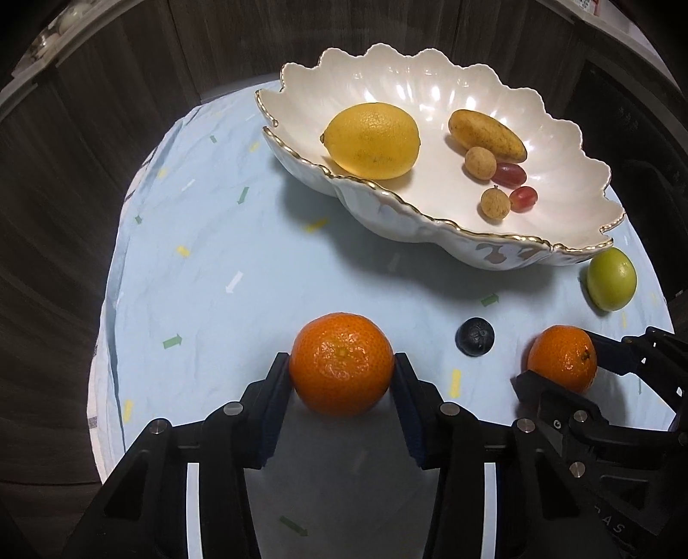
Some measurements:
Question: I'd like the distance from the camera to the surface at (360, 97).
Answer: about 20.4 cm

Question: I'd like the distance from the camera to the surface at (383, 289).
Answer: about 14.6 cm

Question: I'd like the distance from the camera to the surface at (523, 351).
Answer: about 12.8 cm

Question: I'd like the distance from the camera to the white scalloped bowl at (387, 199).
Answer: about 8.7 cm

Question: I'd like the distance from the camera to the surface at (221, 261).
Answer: about 15.3 cm

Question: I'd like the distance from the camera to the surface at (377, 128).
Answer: about 13.1 cm

